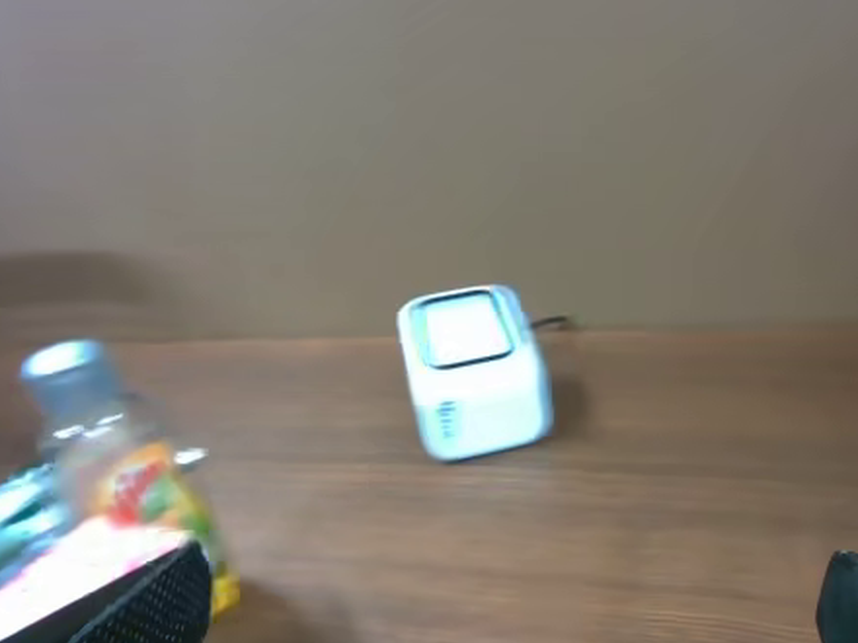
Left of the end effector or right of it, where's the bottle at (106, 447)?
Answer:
left
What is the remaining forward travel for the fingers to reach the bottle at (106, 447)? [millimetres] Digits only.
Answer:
175
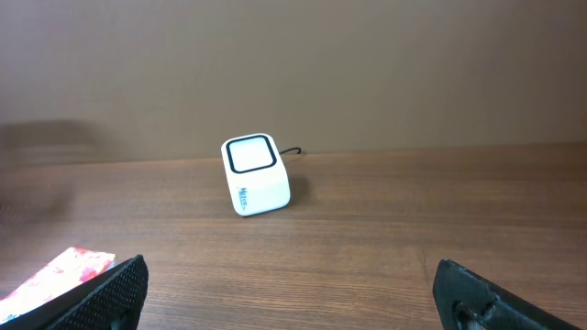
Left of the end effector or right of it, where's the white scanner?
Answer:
left
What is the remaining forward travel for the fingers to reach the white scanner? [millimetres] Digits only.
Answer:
348
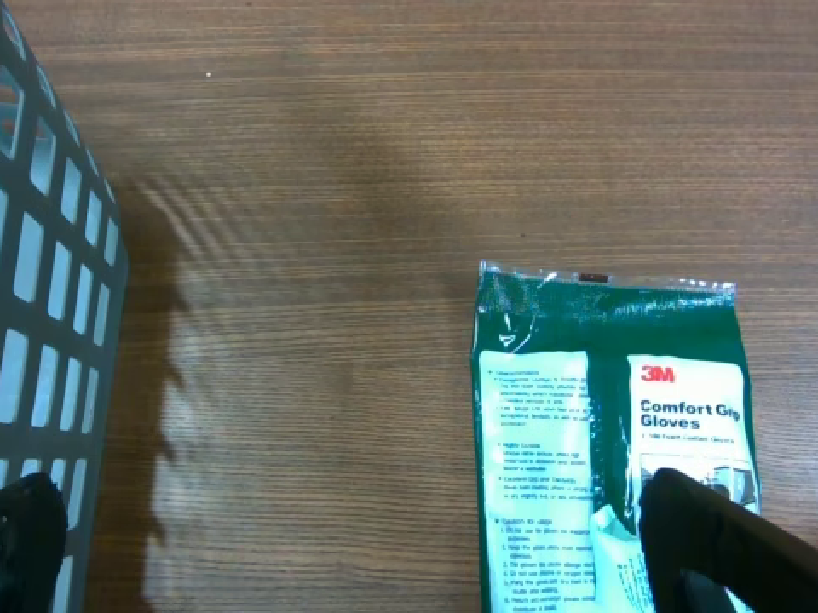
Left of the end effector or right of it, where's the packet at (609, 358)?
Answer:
right
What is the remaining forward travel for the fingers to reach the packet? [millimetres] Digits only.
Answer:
161
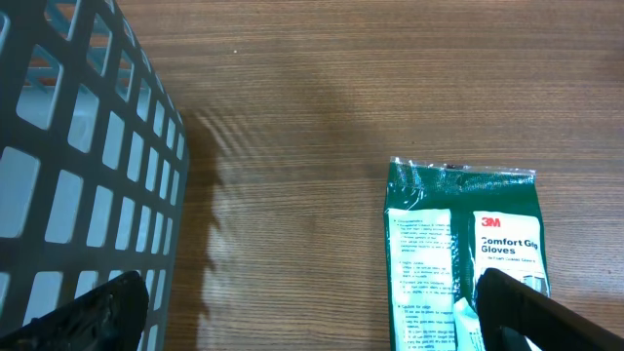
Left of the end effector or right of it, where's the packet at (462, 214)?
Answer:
right
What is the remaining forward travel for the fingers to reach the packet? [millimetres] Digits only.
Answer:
157
